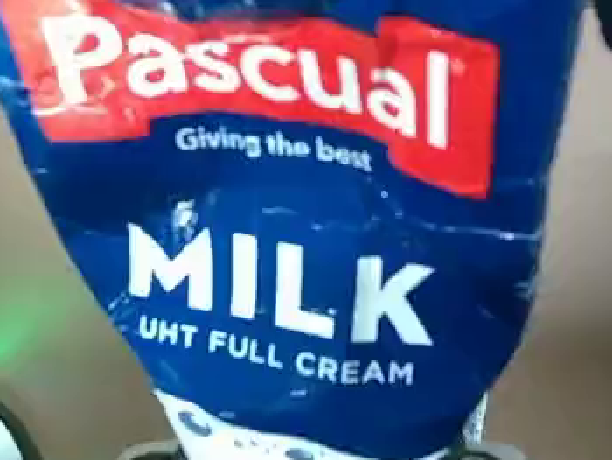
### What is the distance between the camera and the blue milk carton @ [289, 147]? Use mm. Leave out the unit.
76

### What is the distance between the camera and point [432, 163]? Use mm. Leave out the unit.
73

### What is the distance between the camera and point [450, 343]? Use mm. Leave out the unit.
85

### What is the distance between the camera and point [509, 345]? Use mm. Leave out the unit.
85

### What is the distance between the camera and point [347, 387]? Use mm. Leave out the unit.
90

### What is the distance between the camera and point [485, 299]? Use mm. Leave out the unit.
81

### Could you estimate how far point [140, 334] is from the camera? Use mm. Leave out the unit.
92

